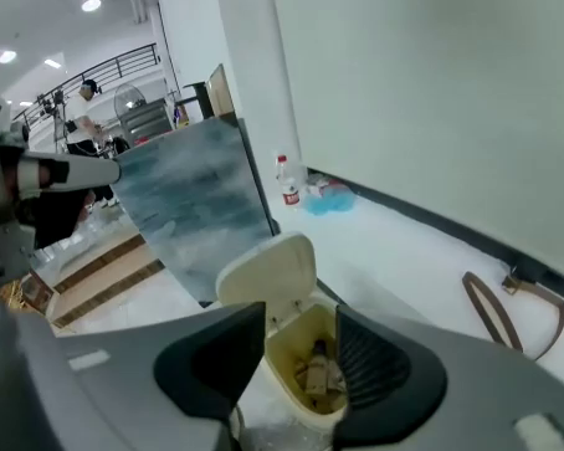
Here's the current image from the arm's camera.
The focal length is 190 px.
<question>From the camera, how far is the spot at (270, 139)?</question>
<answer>about 0.724 m</answer>
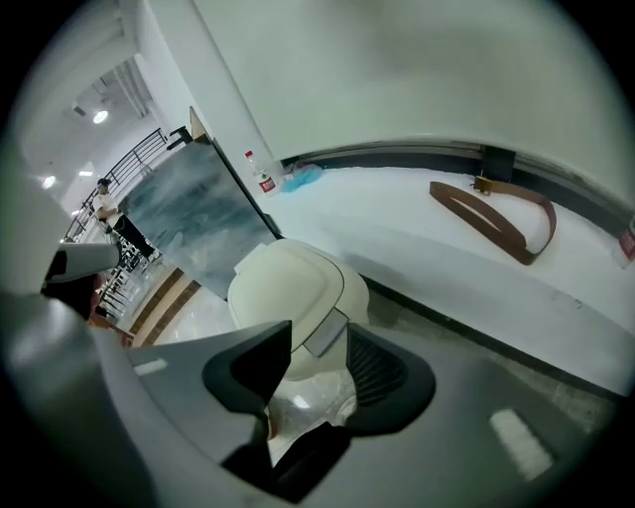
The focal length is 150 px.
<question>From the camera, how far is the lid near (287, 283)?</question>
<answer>about 0.250 m</answer>
